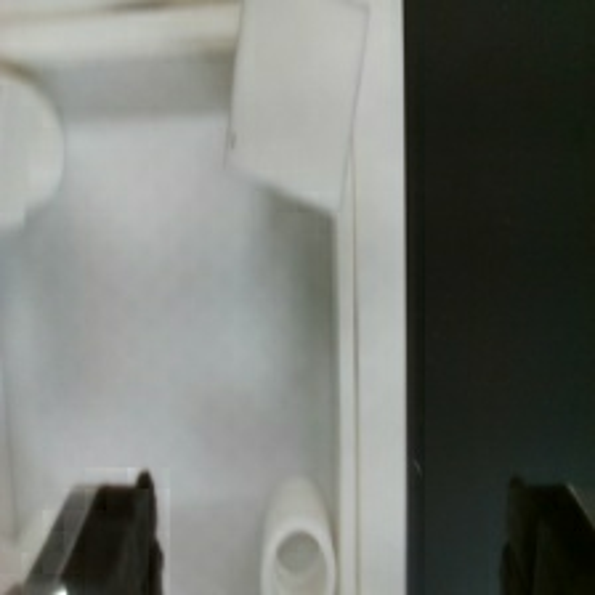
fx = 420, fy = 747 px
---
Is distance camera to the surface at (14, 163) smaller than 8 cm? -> Nope.
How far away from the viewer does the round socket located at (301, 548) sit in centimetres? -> 20.3 cm.
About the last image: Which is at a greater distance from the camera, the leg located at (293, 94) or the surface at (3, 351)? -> The surface at (3, 351).
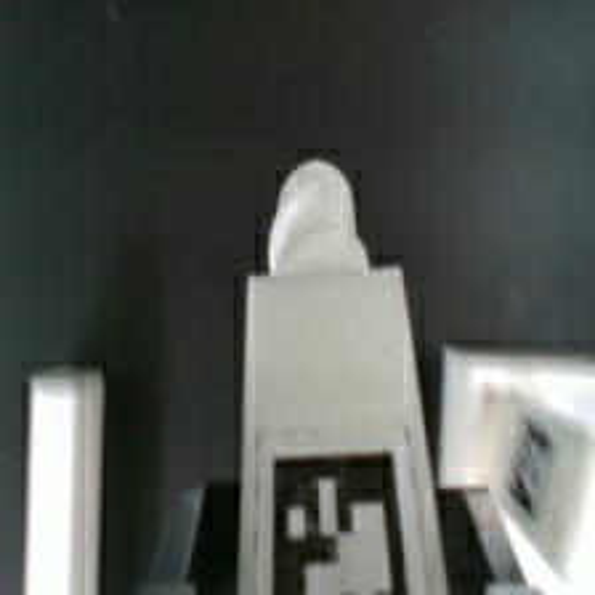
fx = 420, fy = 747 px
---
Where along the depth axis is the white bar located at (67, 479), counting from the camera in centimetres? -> 22.0 cm.
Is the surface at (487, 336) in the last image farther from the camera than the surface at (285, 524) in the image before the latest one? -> Yep.
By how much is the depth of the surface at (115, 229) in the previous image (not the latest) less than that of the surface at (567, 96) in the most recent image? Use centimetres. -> 4.4 cm.
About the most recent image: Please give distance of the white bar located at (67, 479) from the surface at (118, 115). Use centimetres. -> 11.1 cm.
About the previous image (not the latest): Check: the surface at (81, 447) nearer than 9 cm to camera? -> Nope.
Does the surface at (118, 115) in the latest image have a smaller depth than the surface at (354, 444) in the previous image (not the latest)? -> Nope.
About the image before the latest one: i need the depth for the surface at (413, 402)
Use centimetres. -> 21.1 cm.
